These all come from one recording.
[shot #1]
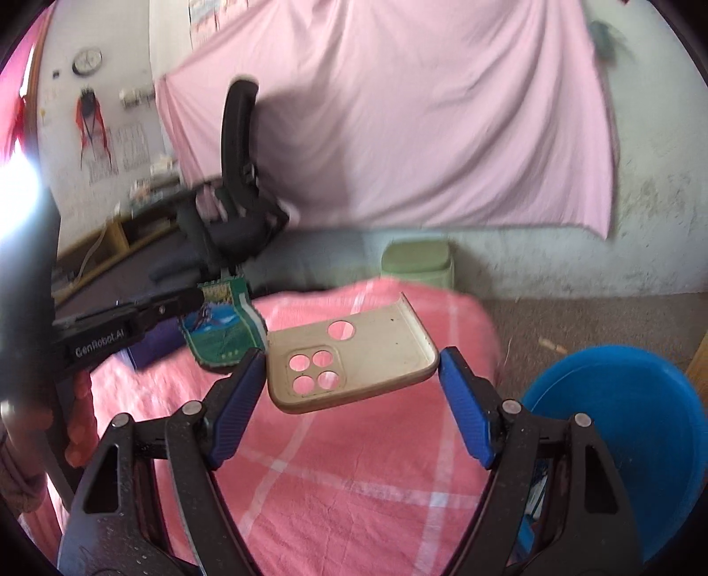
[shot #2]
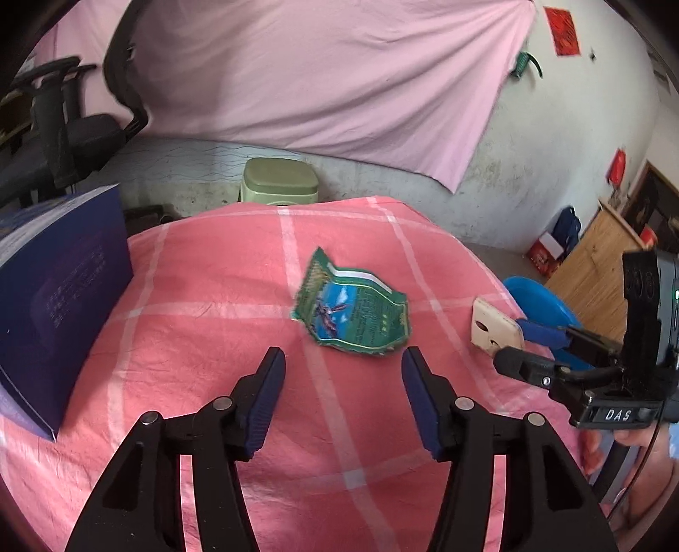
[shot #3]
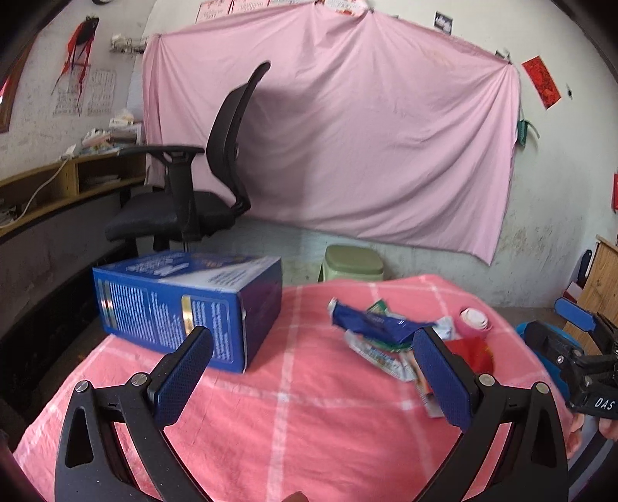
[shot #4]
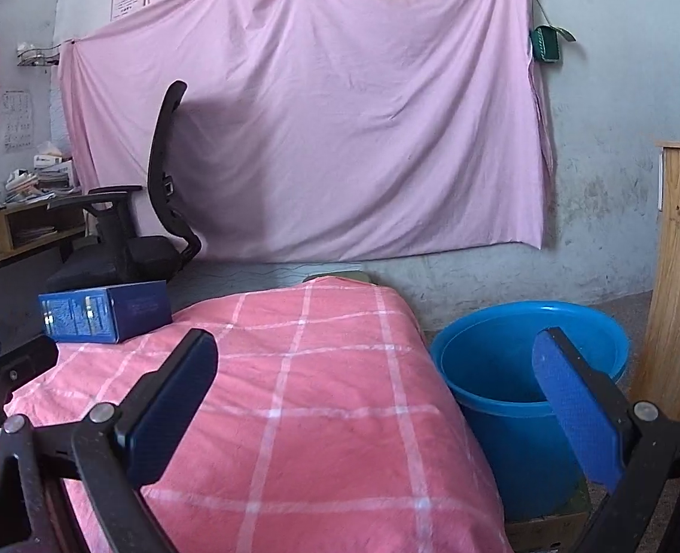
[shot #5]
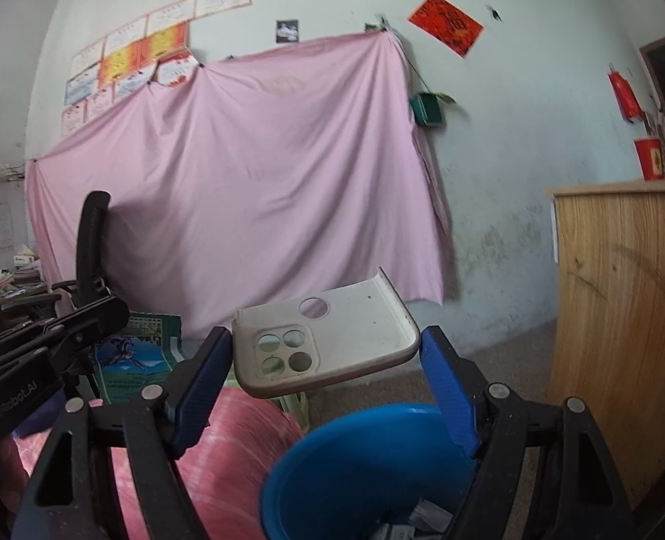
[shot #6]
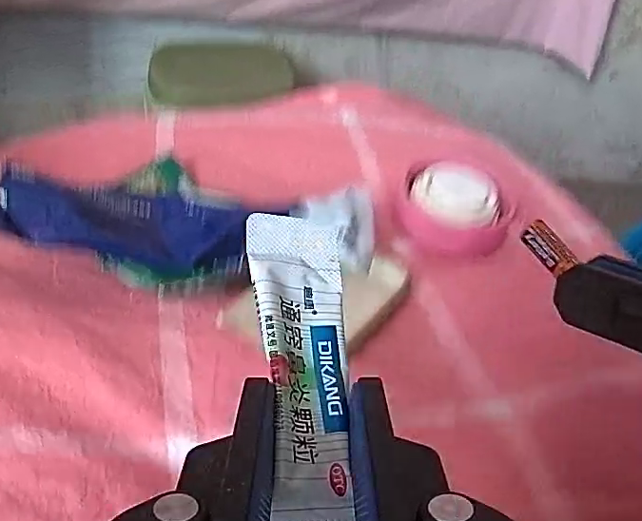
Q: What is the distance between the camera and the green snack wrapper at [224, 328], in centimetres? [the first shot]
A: 17.5cm
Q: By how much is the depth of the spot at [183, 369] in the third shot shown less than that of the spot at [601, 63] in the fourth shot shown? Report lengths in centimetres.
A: 90.3cm
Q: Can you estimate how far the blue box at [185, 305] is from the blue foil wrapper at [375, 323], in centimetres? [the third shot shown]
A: 17.6cm
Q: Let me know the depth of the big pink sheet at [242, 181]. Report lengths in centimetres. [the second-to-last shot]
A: 100.6cm
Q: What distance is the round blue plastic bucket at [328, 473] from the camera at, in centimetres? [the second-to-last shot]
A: 32.9cm
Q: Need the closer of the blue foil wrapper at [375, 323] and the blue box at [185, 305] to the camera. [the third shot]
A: the blue box
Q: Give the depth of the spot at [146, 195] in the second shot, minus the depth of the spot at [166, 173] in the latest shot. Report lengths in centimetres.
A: 50.5cm
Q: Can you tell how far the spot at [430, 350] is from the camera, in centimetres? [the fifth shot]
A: 10.4cm
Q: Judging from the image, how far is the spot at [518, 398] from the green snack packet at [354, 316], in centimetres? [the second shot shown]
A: 12.8cm
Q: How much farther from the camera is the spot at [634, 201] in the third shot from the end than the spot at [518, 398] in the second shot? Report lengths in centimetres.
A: 100.5cm
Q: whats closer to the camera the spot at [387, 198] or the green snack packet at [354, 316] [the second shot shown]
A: the green snack packet at [354, 316]
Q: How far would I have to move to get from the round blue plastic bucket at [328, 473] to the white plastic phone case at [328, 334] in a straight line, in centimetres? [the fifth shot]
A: 32.4cm
